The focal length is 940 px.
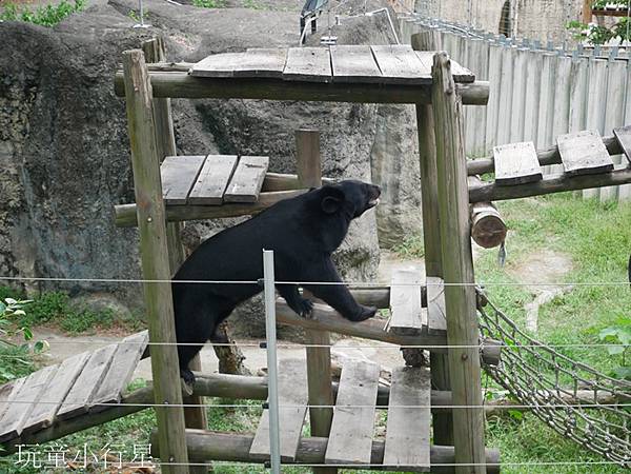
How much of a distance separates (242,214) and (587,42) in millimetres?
12663

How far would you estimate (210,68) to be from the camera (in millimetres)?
4352

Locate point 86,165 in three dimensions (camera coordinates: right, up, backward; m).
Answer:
(-2.16, 0.67, -8.88)

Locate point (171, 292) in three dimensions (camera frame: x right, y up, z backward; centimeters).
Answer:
(-74, -28, -481)

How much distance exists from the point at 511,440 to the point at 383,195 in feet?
16.2

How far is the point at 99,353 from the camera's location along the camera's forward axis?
19.0 ft

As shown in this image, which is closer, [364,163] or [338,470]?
[338,470]

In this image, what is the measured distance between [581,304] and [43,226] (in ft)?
16.7

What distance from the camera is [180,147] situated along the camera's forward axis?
28.8ft

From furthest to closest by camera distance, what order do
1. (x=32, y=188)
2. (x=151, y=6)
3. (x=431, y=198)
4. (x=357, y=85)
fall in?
(x=151, y=6) > (x=32, y=188) > (x=431, y=198) > (x=357, y=85)

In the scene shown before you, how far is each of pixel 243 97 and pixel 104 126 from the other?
4.58 meters

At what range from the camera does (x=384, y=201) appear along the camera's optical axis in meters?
10.9

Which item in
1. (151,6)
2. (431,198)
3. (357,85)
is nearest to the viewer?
(357,85)

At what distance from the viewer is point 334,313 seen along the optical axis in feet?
16.5

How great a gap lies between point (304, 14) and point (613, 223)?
4471mm

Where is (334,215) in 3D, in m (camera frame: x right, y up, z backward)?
(0.11, 0.12, -5.17)

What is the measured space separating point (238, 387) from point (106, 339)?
3224mm

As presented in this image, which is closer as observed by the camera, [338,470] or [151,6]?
[338,470]

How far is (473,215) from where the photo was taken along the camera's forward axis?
463 cm

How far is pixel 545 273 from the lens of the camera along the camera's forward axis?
31.2 ft

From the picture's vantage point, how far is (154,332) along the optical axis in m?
4.71

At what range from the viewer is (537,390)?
607 centimetres

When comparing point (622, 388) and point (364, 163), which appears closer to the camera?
point (622, 388)
